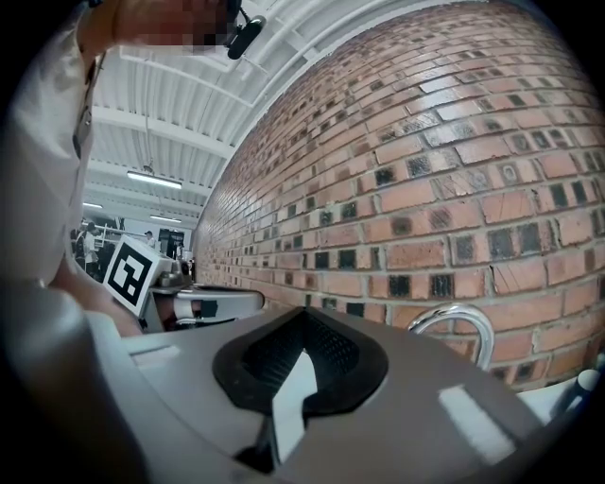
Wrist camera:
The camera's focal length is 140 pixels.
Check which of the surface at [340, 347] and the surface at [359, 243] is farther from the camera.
It would be the surface at [359, 243].
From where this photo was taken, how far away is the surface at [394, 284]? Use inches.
9.8 inches, roughly.
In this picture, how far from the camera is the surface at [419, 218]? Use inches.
Somewhere near 9.1 inches.
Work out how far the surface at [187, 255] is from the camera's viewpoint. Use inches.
It's 133.5 inches away.
